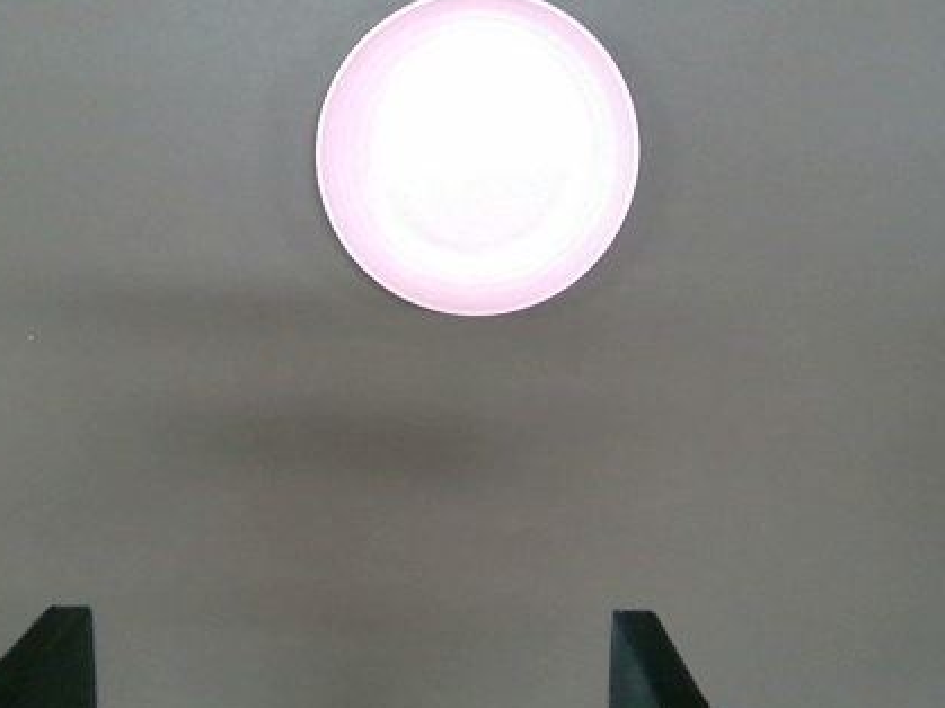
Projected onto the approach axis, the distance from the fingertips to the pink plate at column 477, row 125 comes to 39.6 cm.
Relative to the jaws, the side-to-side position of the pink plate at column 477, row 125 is 5.1 cm right.
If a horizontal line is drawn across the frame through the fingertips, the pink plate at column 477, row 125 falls above it.
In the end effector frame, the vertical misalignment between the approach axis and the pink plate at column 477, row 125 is 13.6 cm up.
